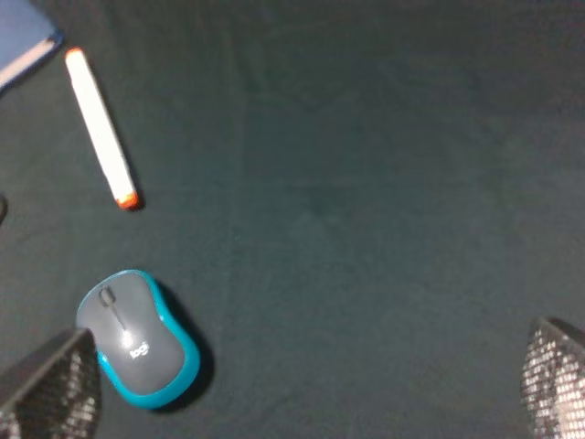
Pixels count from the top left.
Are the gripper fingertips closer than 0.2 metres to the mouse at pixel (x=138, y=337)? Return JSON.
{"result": false}

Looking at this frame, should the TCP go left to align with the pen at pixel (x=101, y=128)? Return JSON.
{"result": true}

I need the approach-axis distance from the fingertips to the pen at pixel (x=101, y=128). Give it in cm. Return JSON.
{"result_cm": 33.5}

